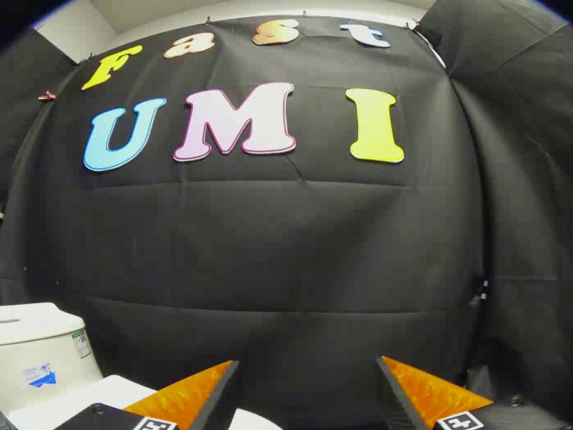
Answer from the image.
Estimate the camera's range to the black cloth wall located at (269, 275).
26.2in
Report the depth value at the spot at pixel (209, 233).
27.5in
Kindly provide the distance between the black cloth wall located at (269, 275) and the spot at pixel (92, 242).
23.1in
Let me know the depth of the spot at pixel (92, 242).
27.2in
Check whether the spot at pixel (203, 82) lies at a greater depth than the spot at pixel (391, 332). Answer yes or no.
yes
